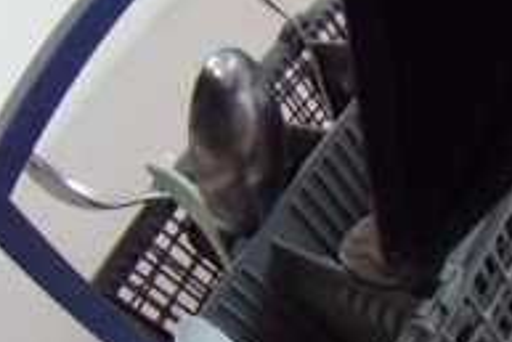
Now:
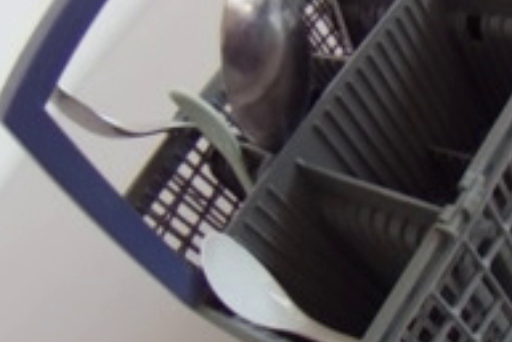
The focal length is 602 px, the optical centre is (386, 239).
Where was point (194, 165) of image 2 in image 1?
[172, 235]
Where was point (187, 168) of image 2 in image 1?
[164, 238]
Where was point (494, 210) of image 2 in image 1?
[474, 298]
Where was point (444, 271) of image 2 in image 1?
out of view
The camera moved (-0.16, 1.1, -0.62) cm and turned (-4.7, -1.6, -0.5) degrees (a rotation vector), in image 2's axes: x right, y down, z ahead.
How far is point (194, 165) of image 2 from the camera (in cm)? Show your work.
In image 1: (172, 235)
Lens distortion: too large to triangulate
Depth: about 26.5 cm
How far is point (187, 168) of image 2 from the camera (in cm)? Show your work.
In image 1: (164, 238)
Lens distortion: too large to triangulate
Depth: about 26.6 cm
